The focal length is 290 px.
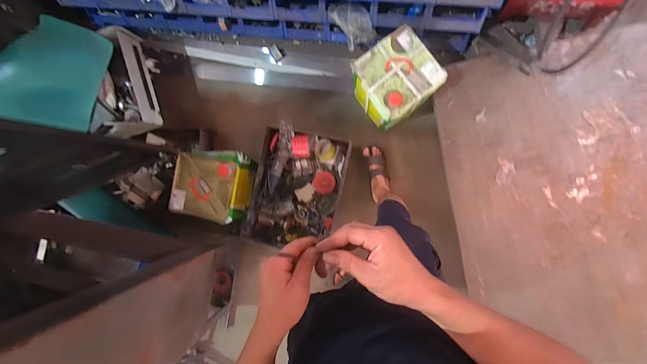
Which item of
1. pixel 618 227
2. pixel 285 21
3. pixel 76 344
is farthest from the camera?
pixel 285 21

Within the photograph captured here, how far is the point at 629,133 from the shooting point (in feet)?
3.479

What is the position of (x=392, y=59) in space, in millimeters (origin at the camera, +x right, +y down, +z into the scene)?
(241, -430, 1021)

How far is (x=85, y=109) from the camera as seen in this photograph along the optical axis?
5.162ft

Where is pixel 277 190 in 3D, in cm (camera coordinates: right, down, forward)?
(-21.1, 3.9, 135.1)

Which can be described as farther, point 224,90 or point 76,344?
point 224,90

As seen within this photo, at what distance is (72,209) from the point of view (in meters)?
1.431

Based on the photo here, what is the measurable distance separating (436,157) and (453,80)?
0.326 m

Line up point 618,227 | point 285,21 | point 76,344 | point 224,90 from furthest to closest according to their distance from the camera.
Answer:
point 224,90, point 285,21, point 618,227, point 76,344

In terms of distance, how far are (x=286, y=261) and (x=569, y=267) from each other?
3.960 ft

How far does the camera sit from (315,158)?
53.11 inches

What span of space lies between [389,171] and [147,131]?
1.149 metres

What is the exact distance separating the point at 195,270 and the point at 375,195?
0.765m

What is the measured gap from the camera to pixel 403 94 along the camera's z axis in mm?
1008

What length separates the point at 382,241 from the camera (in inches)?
13.67

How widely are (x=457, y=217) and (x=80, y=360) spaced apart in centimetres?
119.9

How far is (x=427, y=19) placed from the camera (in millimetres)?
1144

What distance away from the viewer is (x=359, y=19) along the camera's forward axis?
3.817 feet

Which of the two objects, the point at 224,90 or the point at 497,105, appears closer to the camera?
the point at 497,105

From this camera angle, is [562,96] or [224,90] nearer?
[562,96]

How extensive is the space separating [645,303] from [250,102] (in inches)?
72.02

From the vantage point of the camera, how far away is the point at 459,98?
1126 mm

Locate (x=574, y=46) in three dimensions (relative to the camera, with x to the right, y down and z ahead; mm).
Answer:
(941, -508, 1093)
